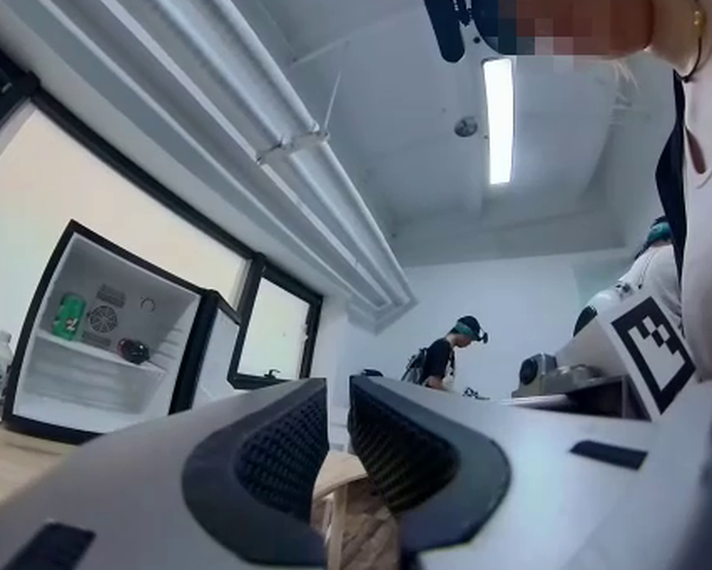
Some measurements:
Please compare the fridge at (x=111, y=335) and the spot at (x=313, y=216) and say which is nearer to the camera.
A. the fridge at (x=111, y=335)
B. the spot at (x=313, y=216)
A
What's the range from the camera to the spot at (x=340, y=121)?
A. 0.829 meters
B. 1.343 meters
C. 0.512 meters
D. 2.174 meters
D
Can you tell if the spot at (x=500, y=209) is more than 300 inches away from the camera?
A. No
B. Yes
A
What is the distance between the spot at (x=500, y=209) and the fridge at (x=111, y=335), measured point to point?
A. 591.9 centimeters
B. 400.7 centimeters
B
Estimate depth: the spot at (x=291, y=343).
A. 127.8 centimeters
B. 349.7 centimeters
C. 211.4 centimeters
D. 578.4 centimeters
C
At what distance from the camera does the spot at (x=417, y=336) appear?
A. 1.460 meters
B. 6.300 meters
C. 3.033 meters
C
